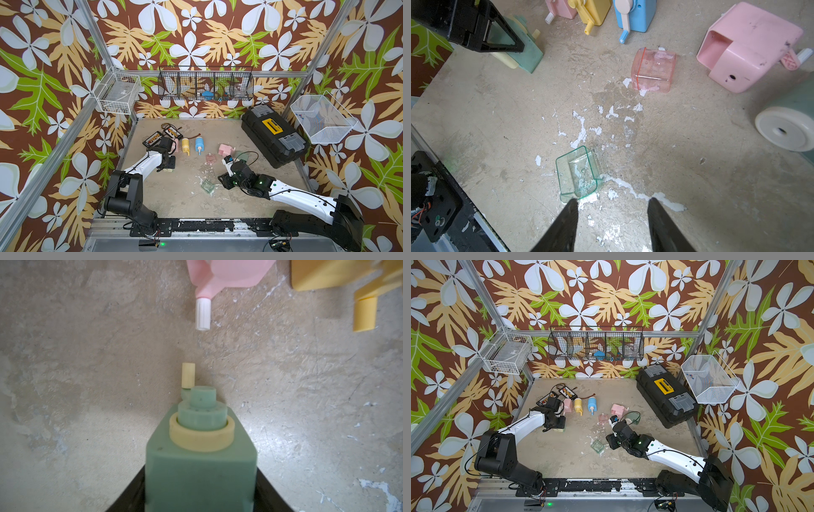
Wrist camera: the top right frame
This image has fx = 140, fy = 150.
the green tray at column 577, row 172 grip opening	2.7 inches
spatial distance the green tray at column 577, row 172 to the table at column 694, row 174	6.6 inches
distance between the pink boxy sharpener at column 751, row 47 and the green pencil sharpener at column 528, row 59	13.7 inches
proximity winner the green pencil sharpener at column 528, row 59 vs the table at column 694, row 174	the table
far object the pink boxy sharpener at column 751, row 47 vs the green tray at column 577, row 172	the green tray
